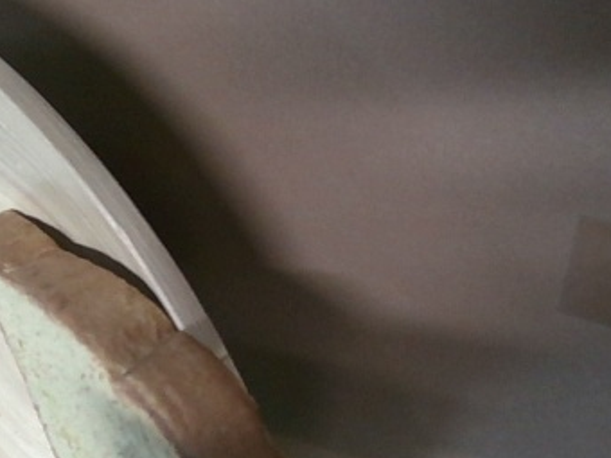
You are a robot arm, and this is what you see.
The distance from the camera to the surface at (40,290) comes out to 7 inches.
The vector from the surface at (40,290) to the surface at (115,133) has a length of 2 inches.
The scene depth at the surface at (441,293) is 6 inches.
The camera sees the surface at (153,218) at a depth of 8 inches.
The distance from the camera to the surface at (144,11) comes out to 7 inches.
In camera coordinates, the surface at (313,17) has a depth of 6 inches.
The range from the camera to the surface at (115,133) is 8 inches.
The distance between the lens and the surface at (568,439) is 6 inches.
